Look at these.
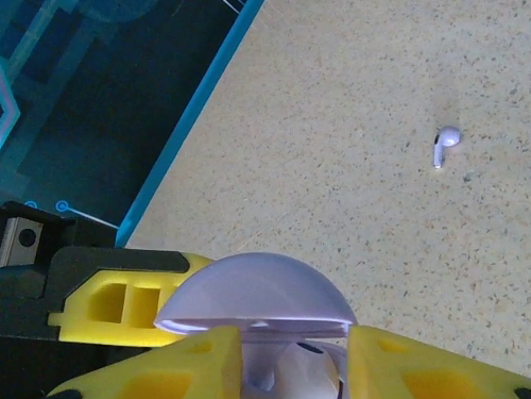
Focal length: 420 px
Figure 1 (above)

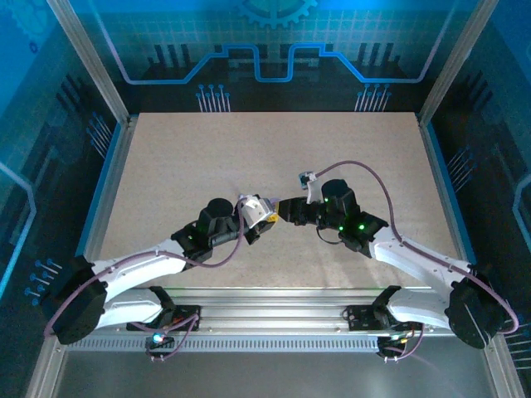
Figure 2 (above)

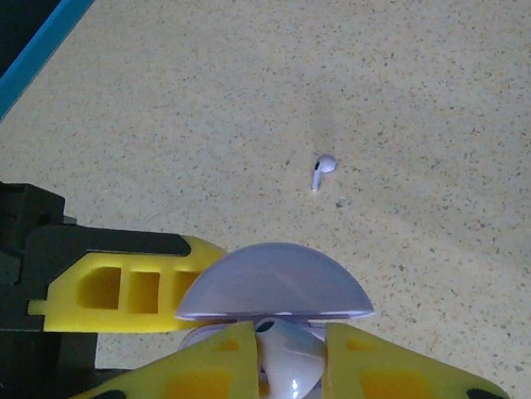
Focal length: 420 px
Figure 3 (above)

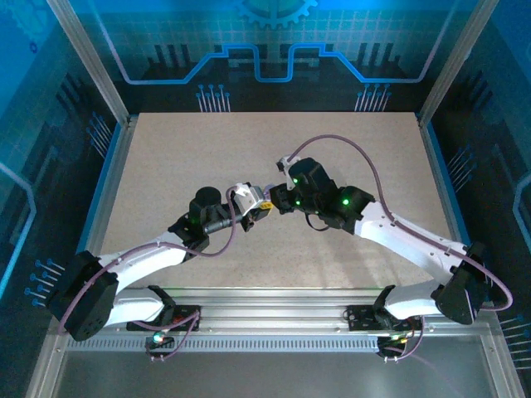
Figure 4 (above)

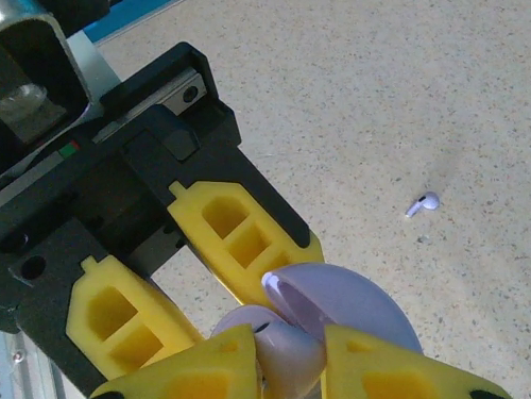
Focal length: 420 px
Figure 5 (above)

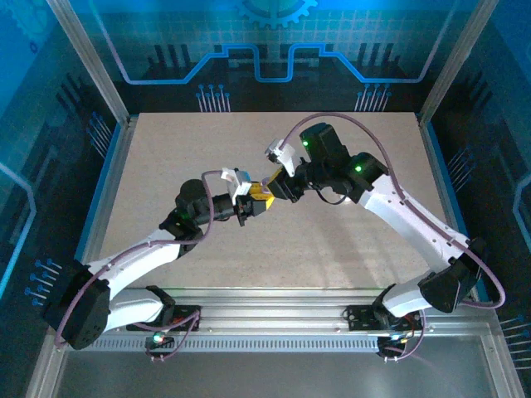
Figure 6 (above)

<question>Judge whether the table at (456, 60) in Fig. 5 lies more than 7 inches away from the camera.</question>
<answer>Yes</answer>
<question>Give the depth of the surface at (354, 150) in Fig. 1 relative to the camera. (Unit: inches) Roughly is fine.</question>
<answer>The surface at (354, 150) in Fig. 1 sits about 15 inches away.</answer>
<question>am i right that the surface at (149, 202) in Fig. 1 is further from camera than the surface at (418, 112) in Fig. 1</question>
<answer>Yes</answer>
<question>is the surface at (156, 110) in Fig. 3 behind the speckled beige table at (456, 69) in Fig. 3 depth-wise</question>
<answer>Yes</answer>
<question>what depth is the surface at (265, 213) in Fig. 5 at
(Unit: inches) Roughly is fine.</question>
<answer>Around 4 inches.</answer>
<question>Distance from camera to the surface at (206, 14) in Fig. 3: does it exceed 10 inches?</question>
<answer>Yes</answer>
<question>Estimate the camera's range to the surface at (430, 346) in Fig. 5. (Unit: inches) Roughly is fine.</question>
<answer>It's 13 inches away.</answer>
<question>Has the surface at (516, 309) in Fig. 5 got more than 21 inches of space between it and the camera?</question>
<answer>No</answer>
